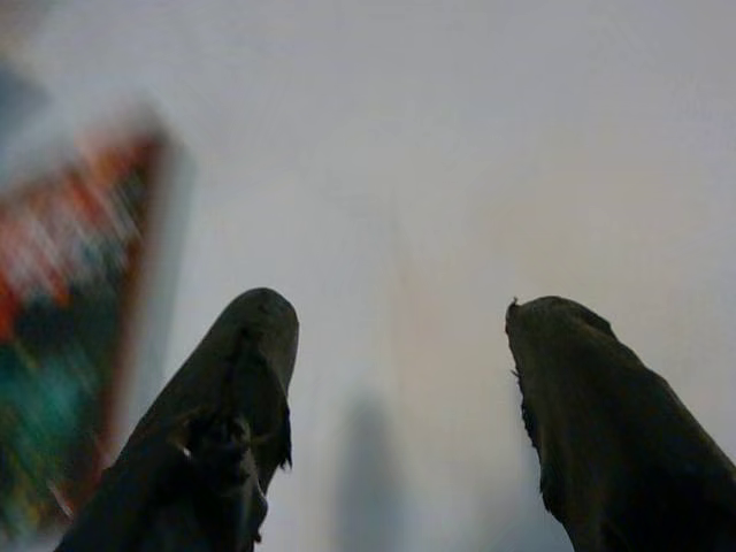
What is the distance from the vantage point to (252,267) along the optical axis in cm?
19.1

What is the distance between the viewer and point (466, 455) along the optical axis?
133mm

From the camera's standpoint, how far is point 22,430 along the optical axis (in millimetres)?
176

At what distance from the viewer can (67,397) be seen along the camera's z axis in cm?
17.8

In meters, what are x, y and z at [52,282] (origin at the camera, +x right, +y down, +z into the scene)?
(-0.144, 0.004, 0.214)

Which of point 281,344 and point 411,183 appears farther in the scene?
point 411,183

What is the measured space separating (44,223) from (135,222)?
0.06 meters

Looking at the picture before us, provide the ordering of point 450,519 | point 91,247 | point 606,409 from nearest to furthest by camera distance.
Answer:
point 606,409 → point 450,519 → point 91,247

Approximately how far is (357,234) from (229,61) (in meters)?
0.17

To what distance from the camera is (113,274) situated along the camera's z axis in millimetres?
206

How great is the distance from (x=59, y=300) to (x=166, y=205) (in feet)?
0.20

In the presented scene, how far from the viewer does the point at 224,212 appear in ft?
0.69

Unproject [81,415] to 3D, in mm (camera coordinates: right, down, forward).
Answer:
(-105, 53, 172)

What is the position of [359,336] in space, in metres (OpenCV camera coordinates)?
(-0.002, 0.022, 0.162)

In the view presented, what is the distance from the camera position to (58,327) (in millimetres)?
199

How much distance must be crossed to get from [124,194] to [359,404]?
167 mm

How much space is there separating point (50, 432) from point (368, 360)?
12.2cm

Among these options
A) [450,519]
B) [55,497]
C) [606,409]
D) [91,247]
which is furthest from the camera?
[91,247]

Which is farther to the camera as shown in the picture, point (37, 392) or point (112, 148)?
point (112, 148)

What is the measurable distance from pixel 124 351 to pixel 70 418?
0.03 m

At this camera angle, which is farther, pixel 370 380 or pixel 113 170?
pixel 113 170

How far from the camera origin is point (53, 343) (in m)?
0.20

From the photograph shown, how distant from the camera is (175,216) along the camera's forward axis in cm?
21.8
